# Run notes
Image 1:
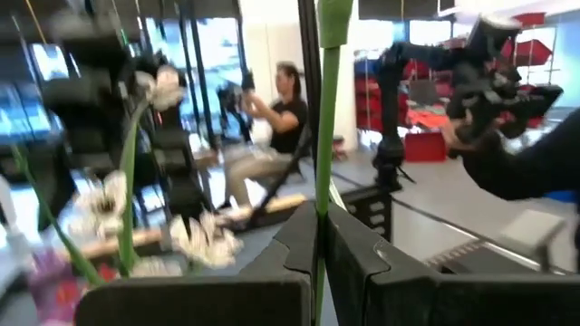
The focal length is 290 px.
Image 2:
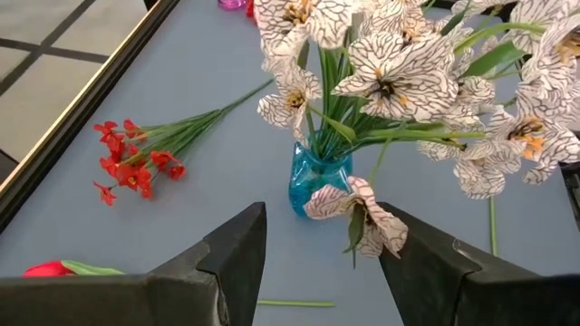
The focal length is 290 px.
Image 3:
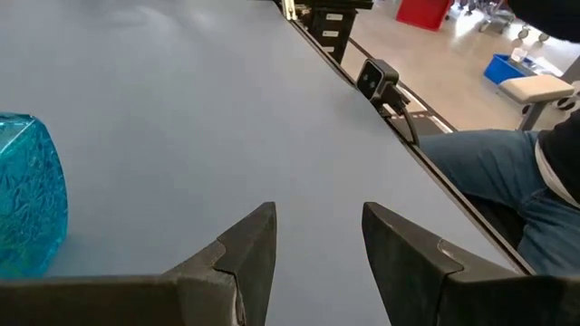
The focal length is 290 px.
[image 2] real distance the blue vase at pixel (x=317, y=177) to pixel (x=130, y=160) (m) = 0.26
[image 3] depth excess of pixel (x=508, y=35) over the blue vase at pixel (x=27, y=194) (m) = 3.83
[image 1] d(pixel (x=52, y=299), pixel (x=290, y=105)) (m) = 2.30
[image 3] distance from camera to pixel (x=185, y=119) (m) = 0.32
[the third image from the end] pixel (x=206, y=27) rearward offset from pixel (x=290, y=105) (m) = 1.72
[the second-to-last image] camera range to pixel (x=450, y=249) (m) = 0.07
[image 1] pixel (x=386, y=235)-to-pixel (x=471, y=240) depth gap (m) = 1.30
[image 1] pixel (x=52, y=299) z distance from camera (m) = 0.50
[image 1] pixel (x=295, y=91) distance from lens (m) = 2.70
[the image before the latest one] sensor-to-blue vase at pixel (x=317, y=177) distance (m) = 0.31
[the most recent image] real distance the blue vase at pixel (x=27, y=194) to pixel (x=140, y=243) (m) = 0.08
